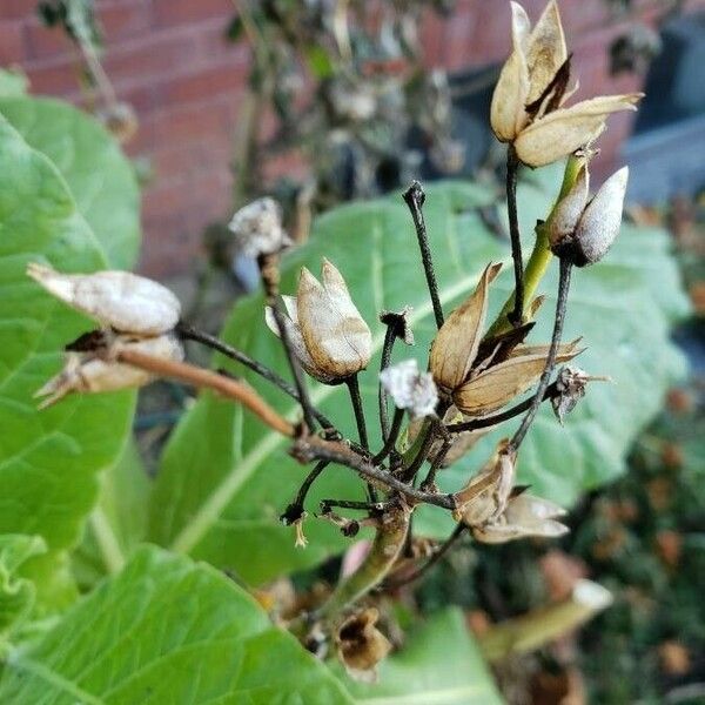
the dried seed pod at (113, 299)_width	7mm
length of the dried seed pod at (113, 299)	19mm
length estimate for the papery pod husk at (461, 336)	17mm
